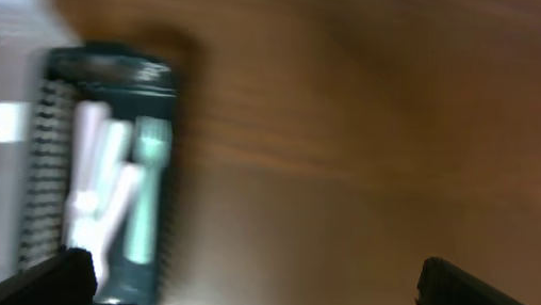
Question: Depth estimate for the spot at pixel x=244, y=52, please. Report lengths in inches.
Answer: 16.1in

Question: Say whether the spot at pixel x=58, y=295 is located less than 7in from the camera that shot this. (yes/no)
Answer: Yes

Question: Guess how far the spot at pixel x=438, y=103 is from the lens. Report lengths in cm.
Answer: 42.5cm

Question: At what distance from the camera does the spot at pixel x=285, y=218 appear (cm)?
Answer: 39.8cm

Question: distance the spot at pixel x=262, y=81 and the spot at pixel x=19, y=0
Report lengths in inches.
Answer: 10.0in

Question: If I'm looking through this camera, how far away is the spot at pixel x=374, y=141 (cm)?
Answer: 41.4cm

